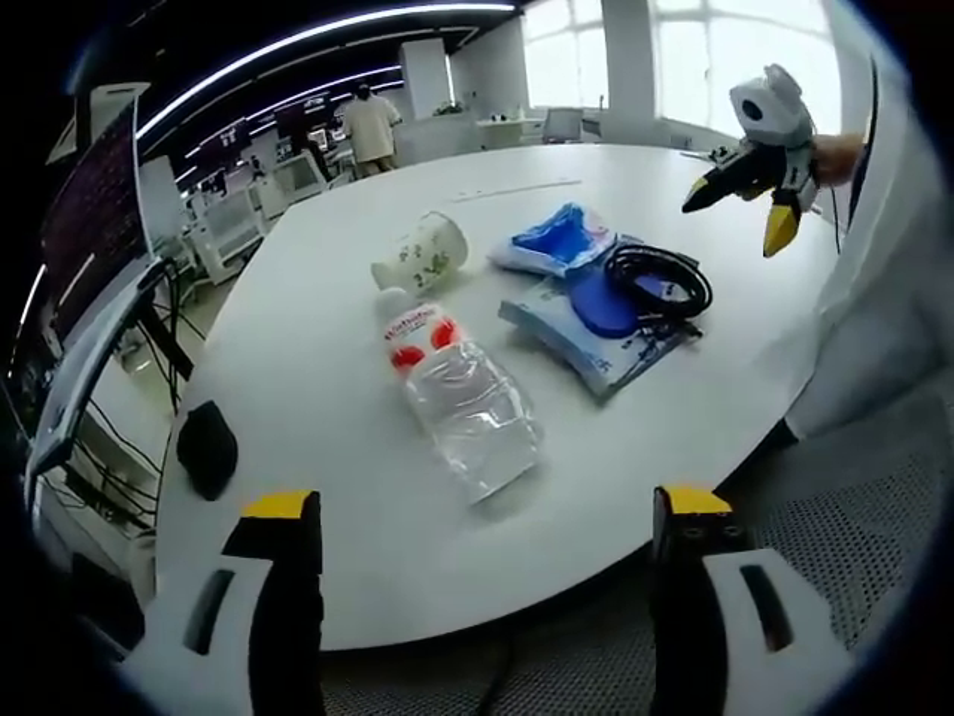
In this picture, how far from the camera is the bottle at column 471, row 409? Maybe 161 mm.
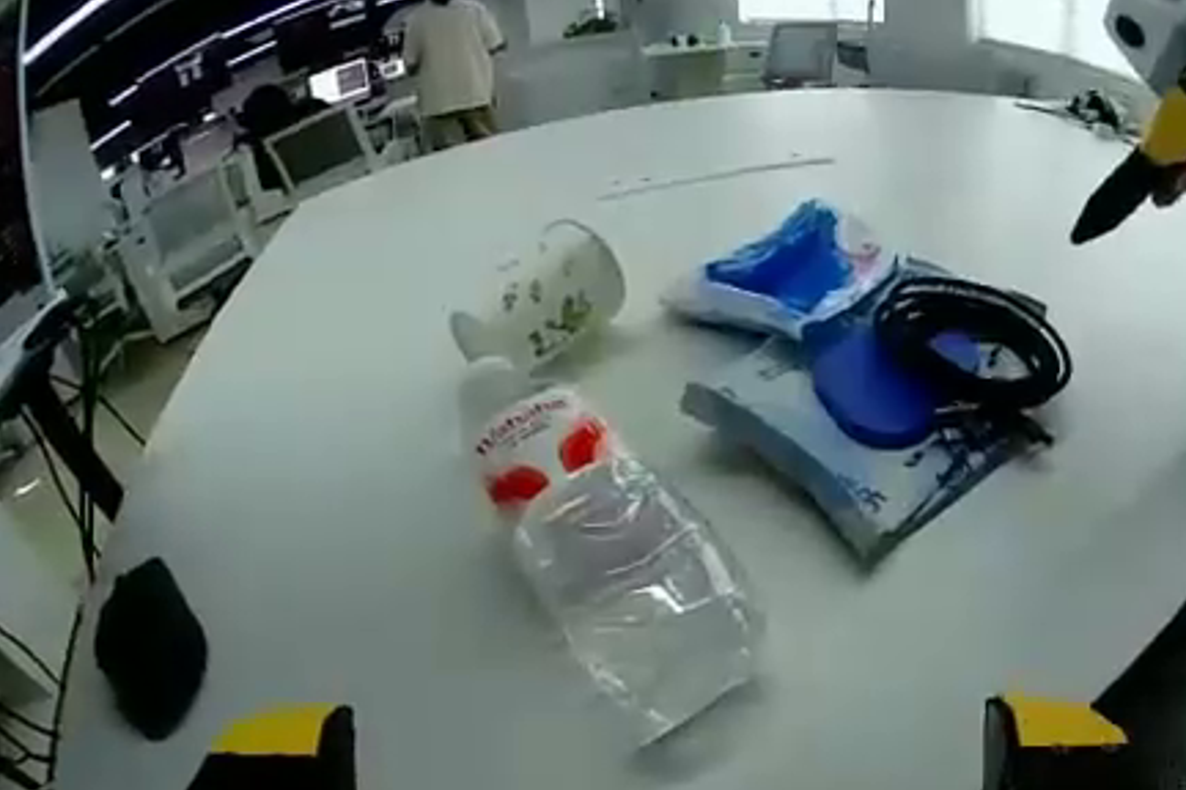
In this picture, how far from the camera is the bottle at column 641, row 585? Maybe 163 mm.
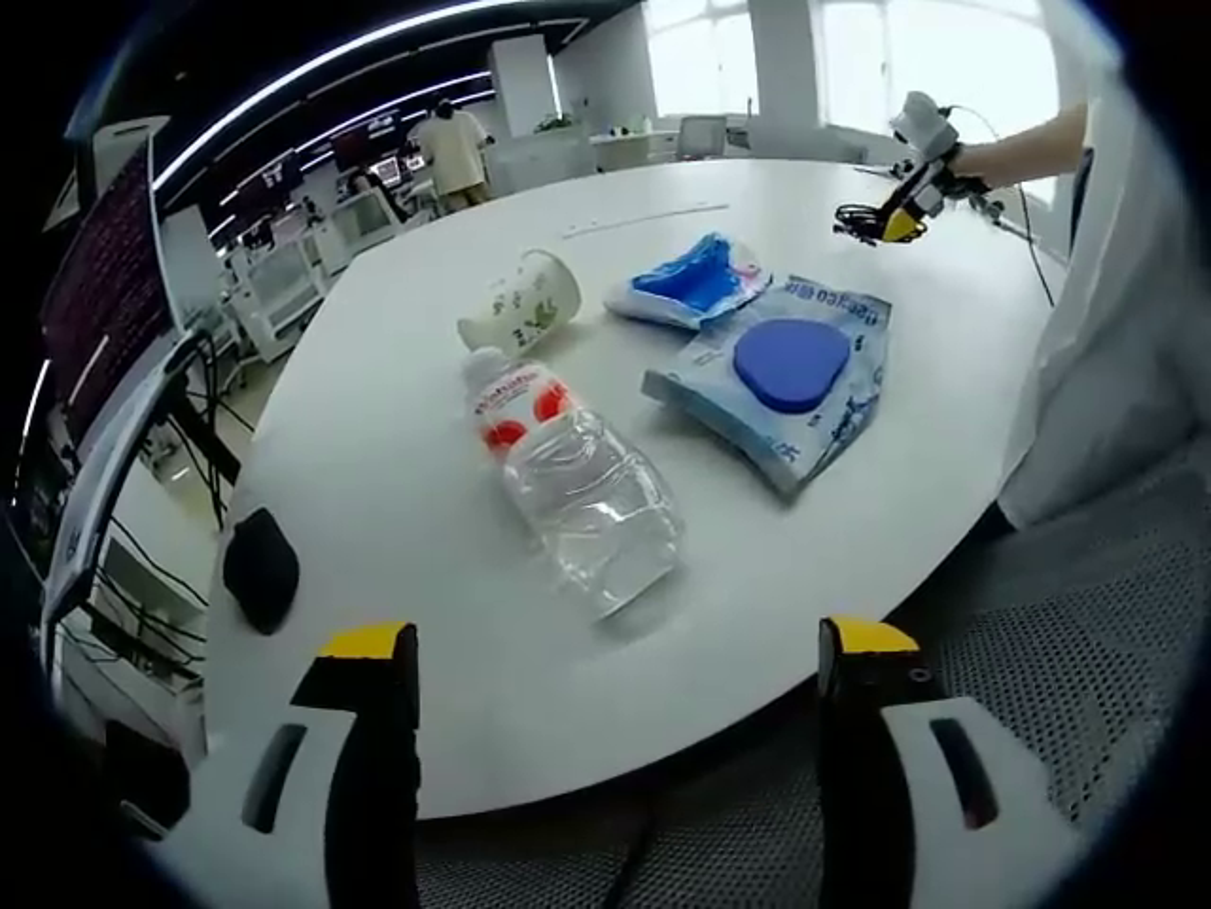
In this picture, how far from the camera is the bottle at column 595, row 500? Maybe 158 mm.
